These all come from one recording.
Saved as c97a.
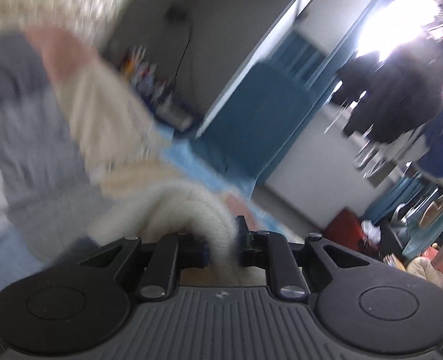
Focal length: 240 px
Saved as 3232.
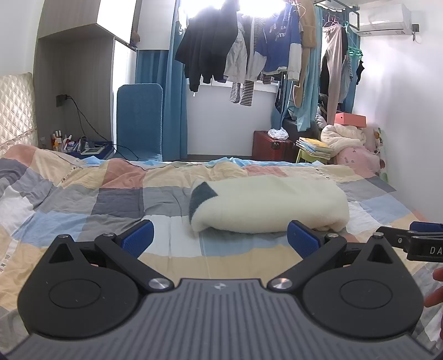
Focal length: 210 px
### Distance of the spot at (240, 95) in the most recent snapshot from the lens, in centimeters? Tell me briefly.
194.3 cm from the camera.

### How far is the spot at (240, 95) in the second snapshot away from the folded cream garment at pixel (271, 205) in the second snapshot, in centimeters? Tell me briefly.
About 168.0 cm.

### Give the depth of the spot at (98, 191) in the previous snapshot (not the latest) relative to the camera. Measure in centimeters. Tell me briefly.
It's 31.0 cm away.

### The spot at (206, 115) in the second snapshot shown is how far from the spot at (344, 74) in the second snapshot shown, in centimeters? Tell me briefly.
My estimate is 152.5 cm.

